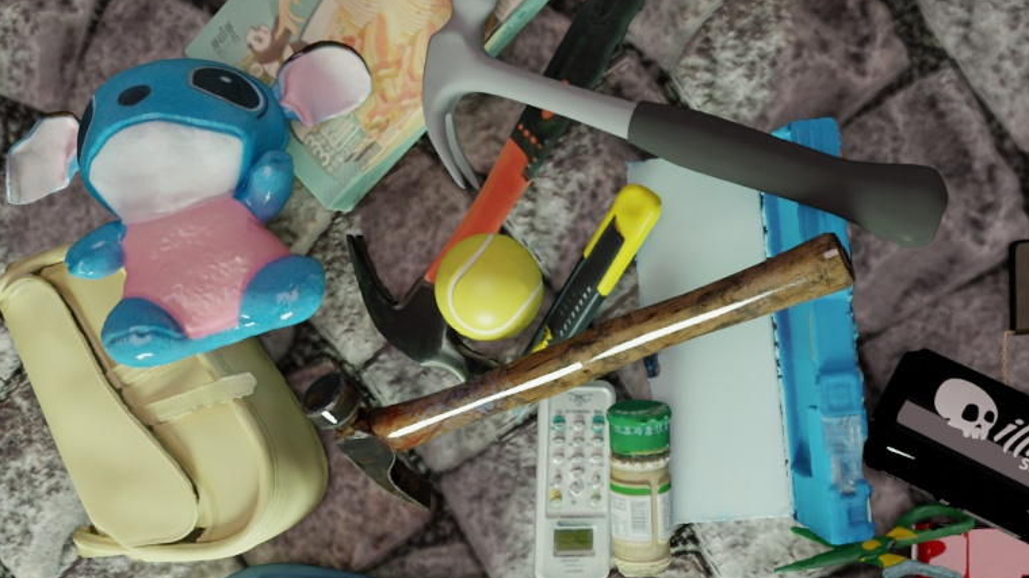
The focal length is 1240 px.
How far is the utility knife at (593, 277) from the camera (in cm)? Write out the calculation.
Edge pixels: (642, 185), (541, 349)
True size parallel to the image plane ~ 12.3 cm
Size in the image = sqrt((642 - 541)**2 + (349 - 185)**2) = 193 px
Distance from the camera = focal length * true size / size in the image = 1240 * 12.3 / 193 = 79.0 cm
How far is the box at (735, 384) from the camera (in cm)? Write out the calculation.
Edge pixels: (631, 165), (869, 536)
True size parallel to the image plane ~ 26.8 cm
Size in the image = sqrt((869 - 631)**2 + (536 - 165)**2) = 441 px
Distance from the camera = focal length * true size / size in the image = 1240 * 26.8 / 441 = 75.4 cm
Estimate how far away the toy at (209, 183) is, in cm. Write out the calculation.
Edge pixels: (351, 49), (113, 359)
True size parallel to the image plane ~ 23.2 cm
Size in the image = sqrt((351 - 113)**2 + (359 - 49)**2) = 391 px
Distance from the camera = focal length * true size / size in the image = 1240 * 23.2 / 391 = 73.6 cm
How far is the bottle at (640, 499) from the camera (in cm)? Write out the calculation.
Edge pixels: (638, 400), (642, 577)
True size parallel to the image plane ~ 11.3 cm
Size in the image = sqrt((642 - 638)**2 + (577 - 400)**2) = 177 px
Distance from the camera = focal length * true size / size in the image = 1240 * 11.3 / 177 = 79.2 cm
